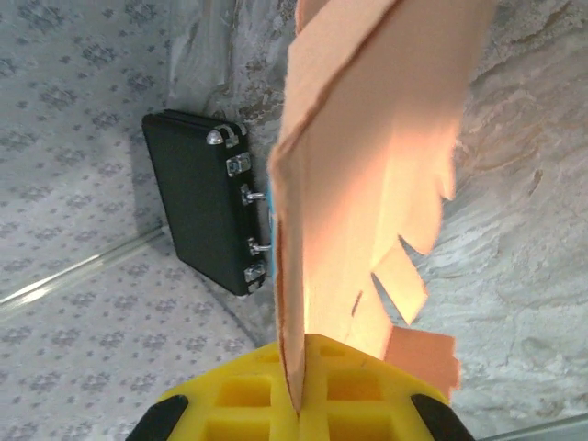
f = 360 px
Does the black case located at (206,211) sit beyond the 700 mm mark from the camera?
No
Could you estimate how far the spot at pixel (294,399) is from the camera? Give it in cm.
6 cm.
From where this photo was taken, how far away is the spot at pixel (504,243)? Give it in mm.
Around 339 mm.
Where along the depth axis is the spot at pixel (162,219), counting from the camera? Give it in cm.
About 92 cm from the camera.
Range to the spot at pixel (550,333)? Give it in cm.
Looks like 35 cm.
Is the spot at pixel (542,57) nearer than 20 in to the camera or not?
Yes
